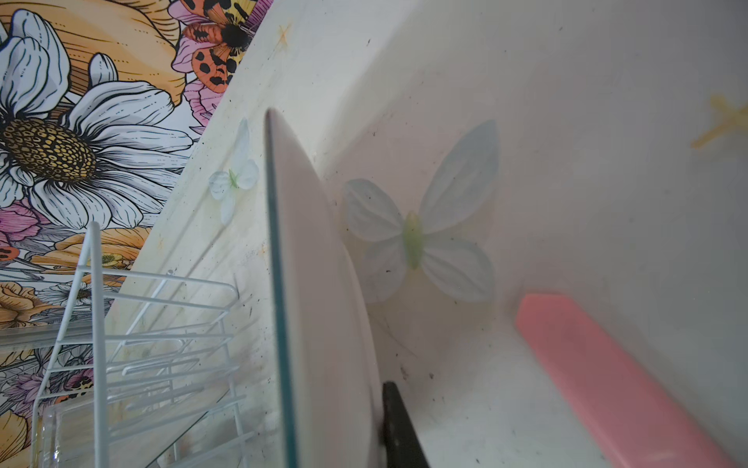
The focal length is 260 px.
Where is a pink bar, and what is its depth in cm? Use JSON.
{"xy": [643, 429], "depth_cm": 8.7}
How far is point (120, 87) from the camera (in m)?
0.31
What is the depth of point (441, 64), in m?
0.15
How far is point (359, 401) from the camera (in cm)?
7.0
